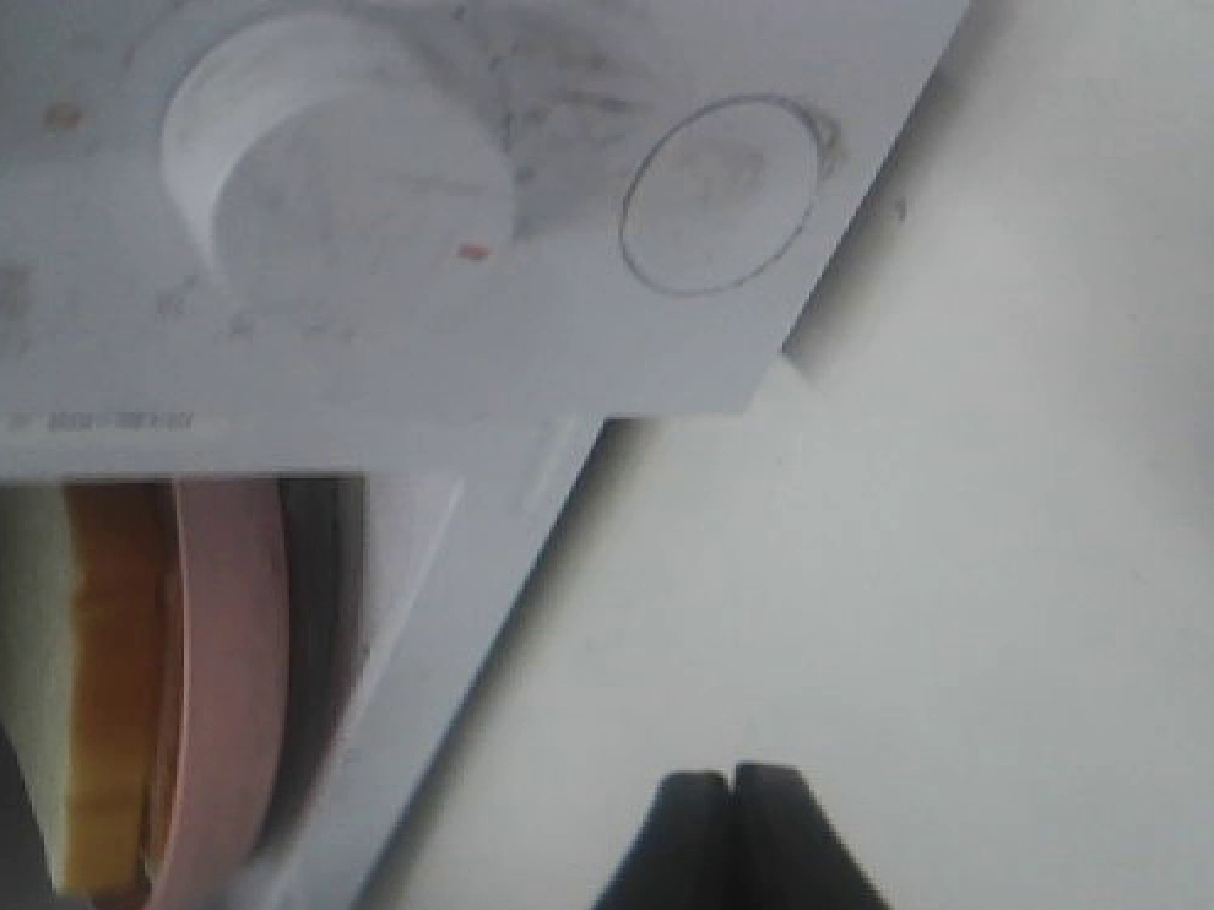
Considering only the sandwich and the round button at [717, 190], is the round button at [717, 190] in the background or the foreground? The foreground.
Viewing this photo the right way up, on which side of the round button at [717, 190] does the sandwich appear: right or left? Left.
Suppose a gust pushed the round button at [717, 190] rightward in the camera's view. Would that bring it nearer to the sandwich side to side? No.
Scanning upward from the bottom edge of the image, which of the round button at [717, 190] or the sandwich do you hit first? The sandwich.
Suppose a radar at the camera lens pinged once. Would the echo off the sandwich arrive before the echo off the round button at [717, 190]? No.
